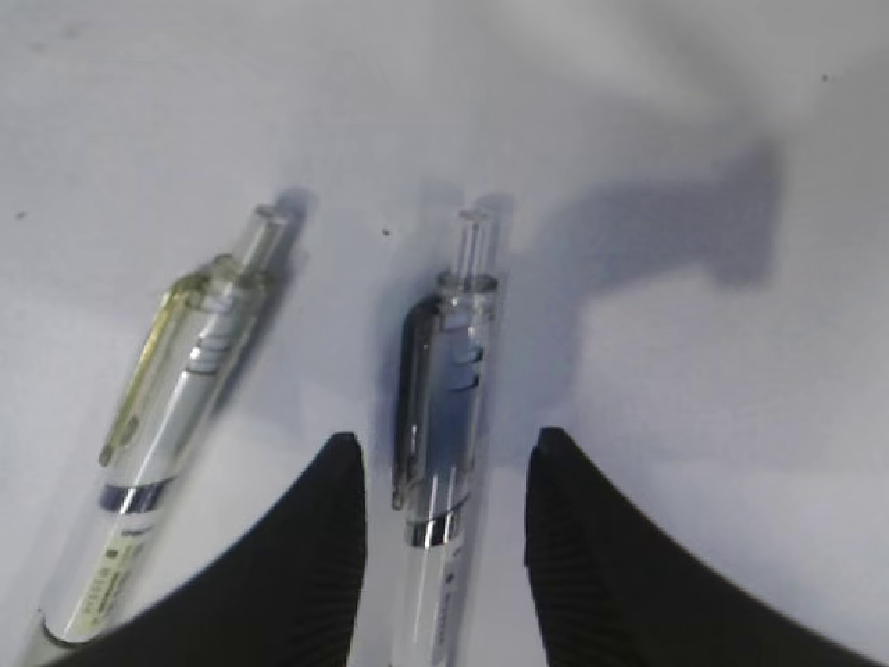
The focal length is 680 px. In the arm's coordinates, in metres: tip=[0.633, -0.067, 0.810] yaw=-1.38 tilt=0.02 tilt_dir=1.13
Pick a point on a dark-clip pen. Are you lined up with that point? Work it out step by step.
Dark-clip pen: pixel (442, 432)
Spot straight below the gripper: (440, 442)
Gap right in the image ≈ 0.000 m
Gap up in the image ≈ 0.002 m
Image right, in the arm's axes = (cos(yaw), sin(yaw)) = (cos(-1.38), sin(-1.38)) = (0.190, -0.982)
Image up, in the arm's axes = (-sin(yaw), cos(yaw)) = (0.982, 0.190)
Move = gap right × image right + gap up × image up = 0.000 × (0.190, -0.982) + 0.002 × (0.982, 0.190) = (0.002, 0.000) m
Goal = tip + move = (0.633, -0.067) + (0.002, 0.000) = (0.635, -0.067) m
Distance to move = √(0.002² + 0.000²) = 0.002 m
Lined up (within 0.02 m)? 0.002 < 0.02, so yes
